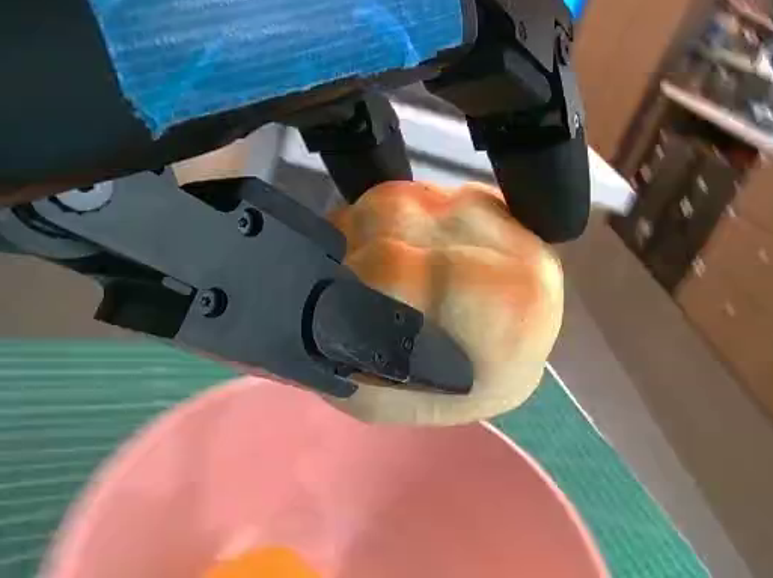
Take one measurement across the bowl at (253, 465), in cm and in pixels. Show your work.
Physical size ≈ 17.8 cm
Edge pixels: (94, 477), (547, 477)
Size in the image = 547 - 94 = 453 px
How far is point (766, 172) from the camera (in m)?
2.509
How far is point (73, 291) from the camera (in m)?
0.397
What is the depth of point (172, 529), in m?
0.225
